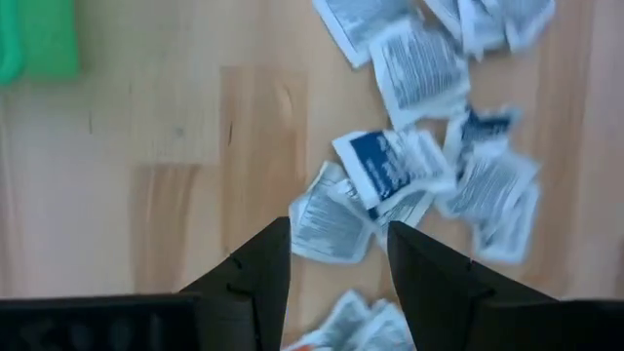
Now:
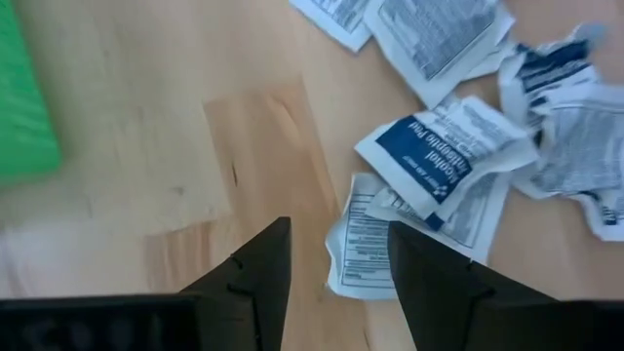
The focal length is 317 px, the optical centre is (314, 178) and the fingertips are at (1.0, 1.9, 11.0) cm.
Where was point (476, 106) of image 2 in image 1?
[427, 140]
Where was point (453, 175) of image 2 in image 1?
[397, 184]
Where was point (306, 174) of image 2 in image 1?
[289, 150]
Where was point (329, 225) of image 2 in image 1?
[295, 196]
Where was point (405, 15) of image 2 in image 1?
[400, 55]
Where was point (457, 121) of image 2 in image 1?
[411, 146]
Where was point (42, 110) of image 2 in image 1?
[71, 22]
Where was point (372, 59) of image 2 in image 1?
[365, 78]
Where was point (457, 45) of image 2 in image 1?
[429, 91]
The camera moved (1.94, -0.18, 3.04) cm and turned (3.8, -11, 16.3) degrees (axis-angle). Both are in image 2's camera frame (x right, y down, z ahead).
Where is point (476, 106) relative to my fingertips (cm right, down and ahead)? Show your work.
Same point in image 1: (427, 140)
Lens distortion: small
With the camera's turn undone = (427, 140) rotated by (-3.8, 11, -16.3) degrees = (485, 117)
Shift in y = 117 − 106 = 11 px
Pixels from centre = 117 − 178 = -61 px
Depth = (focal length × move down − pixels from centre × move ahead) ÷ shift = (317 × (-0.18) − (-61) × 3.04) ÷ 11 = (-57.06 − (-185.44)) ÷ 11 = 128.38 ÷ 11 = 11.7 cm
Right of the camera = (x − centre x) × depth ÷ focal length = (476 − 314) × 11.7 ÷ 317 = 6.0 cm
Down from the camera = (y − centre y) × depth ÷ focal length = (106 − 178) × 11.7 ÷ 317 = -2.7 cm
From the fingertips = (right, down, depth) − fingertips = (6.0, -2.7, 11.7) − (1.0, 1.9, 11.0) = (5.0, -4.6, 0.7) cm
Between the fingers? no
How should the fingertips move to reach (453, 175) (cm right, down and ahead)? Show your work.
Same point in image 1: (397, 184)
Lens distortion: small, but there's too little parallax to triangulate reliably
Estimated depth ≈ 12.4 cm
Right of the camera = (x − centre x) × depth ÷ focal length = (453 − 314) × 12.4 ÷ 317 = 5.4 cm
Down from the camera = (y − centre y) × depth ÷ focal length = (175 − 178) × 12.4 ÷ 317 = -0.1 cm
From the fingertips = (right, down, depth) − fingertips = (5.4, -0.1, 12.4) − (1.0, 1.9, 11.0) = (4.4, -2.0, 1.4) cm
Between the fingers? no
